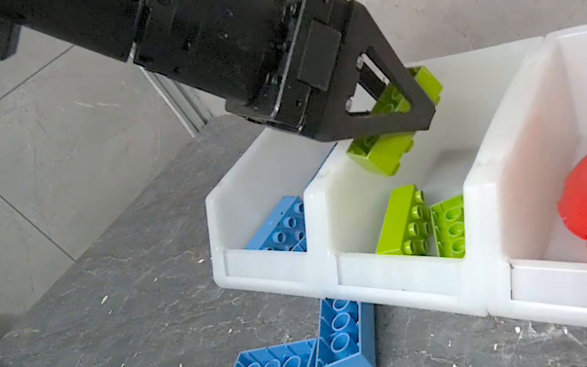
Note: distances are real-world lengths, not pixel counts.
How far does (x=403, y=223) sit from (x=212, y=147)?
1.570 ft

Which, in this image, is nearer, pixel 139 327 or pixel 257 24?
pixel 257 24

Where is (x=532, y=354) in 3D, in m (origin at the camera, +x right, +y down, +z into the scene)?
(0.127, 0.086, 0.242)

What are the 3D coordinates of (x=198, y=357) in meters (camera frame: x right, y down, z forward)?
(-0.071, 0.131, 0.420)

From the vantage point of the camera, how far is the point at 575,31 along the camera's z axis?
29.6 centimetres

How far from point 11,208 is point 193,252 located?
33.7 centimetres

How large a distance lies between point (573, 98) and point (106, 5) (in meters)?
0.275

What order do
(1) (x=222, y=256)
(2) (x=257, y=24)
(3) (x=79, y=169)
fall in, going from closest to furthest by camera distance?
(2) (x=257, y=24)
(1) (x=222, y=256)
(3) (x=79, y=169)

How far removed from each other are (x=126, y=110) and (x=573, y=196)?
750 millimetres

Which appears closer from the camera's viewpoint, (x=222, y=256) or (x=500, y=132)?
(x=500, y=132)

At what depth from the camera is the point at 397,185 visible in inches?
14.90

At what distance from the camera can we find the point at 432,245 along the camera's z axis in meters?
0.347

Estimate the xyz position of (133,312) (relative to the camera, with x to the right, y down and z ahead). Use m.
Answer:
(-0.148, 0.121, 0.536)

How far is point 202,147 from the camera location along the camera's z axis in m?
0.790

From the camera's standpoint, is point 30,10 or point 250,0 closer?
point 30,10

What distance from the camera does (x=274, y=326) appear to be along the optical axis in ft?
1.291

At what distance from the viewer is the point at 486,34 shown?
1.721ft

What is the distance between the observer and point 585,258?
0.848 ft

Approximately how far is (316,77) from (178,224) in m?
0.418

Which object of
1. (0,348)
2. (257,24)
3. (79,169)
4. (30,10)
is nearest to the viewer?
(30,10)

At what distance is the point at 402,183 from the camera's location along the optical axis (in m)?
0.383

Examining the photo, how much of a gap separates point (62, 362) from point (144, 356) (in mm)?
125

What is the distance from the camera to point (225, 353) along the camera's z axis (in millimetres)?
403
